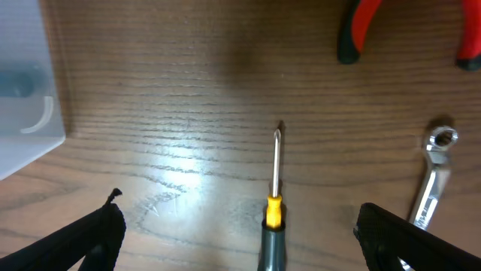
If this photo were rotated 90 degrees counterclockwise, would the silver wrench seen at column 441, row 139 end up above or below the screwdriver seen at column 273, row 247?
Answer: above
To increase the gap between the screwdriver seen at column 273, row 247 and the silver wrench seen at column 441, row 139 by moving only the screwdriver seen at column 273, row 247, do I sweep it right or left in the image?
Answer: left
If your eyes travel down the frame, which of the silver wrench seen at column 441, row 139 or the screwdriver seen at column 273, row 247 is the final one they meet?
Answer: the screwdriver
